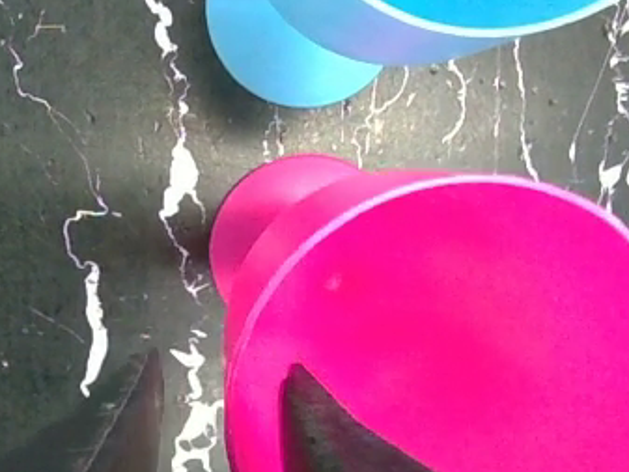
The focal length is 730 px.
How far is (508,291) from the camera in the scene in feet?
0.575

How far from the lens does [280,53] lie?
281 mm

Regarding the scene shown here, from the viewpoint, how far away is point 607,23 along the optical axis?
30.9 cm

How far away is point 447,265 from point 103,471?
118mm

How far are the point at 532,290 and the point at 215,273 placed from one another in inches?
5.52

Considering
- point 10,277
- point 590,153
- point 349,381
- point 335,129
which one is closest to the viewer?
point 349,381

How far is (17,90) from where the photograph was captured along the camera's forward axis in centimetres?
26.4

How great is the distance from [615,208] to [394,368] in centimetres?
16.0

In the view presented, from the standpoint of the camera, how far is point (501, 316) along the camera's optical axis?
0.179 meters

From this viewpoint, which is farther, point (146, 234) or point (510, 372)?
point (146, 234)

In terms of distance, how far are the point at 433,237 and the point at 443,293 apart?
0.015m

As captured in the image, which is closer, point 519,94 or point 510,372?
point 510,372

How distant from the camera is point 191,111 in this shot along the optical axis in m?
0.278

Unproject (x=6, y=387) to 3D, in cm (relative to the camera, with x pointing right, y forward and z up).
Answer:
(-12.0, 27.0, -5.9)

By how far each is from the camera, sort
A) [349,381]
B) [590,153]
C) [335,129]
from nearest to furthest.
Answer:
1. [349,381]
2. [335,129]
3. [590,153]

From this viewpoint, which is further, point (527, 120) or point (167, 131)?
point (527, 120)

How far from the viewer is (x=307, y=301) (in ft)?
0.700

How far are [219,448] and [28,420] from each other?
0.077 metres

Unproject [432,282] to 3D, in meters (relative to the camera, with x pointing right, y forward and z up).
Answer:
(0.030, 0.194, -0.012)

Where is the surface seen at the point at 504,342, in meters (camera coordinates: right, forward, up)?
(0.045, 0.179, -0.026)

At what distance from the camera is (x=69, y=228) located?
10.68 inches

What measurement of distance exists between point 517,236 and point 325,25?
2.39 inches

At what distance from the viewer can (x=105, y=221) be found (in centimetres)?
27.4
